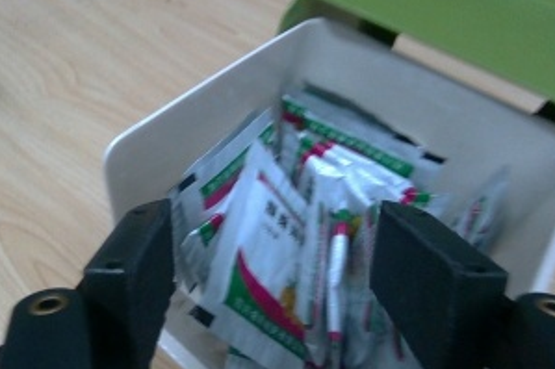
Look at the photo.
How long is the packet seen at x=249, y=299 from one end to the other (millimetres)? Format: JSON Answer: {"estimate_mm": 83}
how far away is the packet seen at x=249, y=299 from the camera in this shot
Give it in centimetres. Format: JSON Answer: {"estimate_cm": 15.0}
